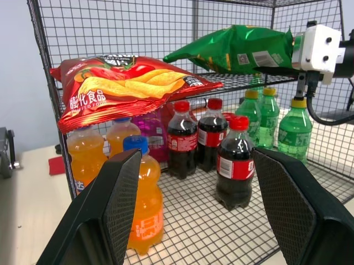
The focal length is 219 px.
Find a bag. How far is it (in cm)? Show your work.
Position in the image: (237, 47)
Edge pixels: (182, 47), (292, 52)
Size in the image = √((292 - 182)² + (52 - 47)²) = 110 px
Physical size ≈ 16.1 cm
Distance from the camera = focal length · physical size / size in the image = 219 · 16.1 / 110 = 32.1 cm
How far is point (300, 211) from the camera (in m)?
0.065
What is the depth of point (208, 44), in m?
0.319
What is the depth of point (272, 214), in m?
0.084
